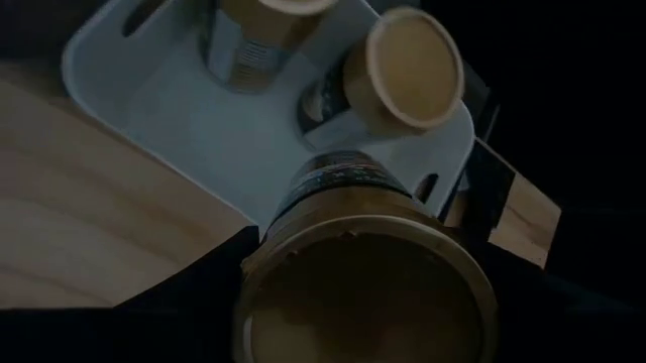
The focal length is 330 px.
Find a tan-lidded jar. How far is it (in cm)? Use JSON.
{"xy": [363, 293], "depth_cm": 7.2}
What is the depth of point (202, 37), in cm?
22.6
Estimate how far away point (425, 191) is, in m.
0.234
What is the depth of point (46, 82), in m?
0.193
